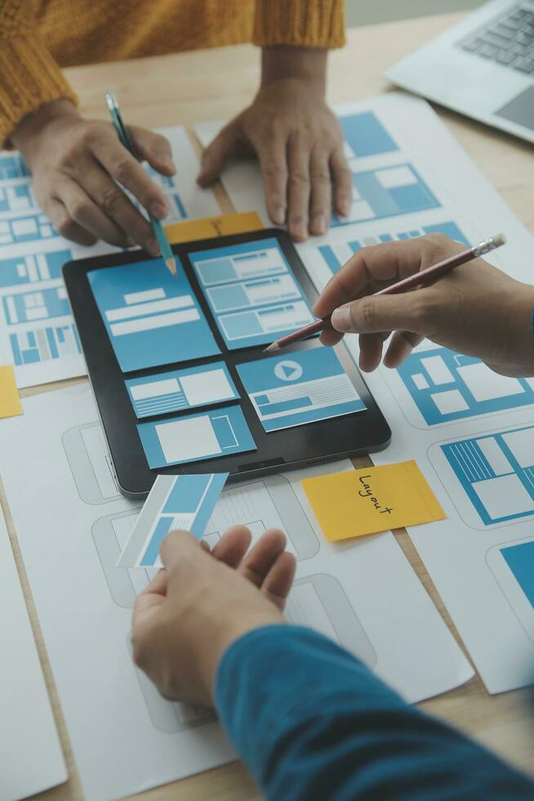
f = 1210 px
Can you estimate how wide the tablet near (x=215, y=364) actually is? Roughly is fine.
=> Edge to edge, the tablet near (x=215, y=364) spans 19 cm.
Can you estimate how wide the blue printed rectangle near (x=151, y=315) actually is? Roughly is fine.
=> Edge to edge, the blue printed rectangle near (x=151, y=315) spans 7 cm.
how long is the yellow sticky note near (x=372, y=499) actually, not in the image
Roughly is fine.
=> In real life, the yellow sticky note near (x=372, y=499) is about 7 cm long.
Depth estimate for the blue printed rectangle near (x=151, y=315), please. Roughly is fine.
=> In this image, the depth of the blue printed rectangle near (x=151, y=315) is roughly 82 cm.
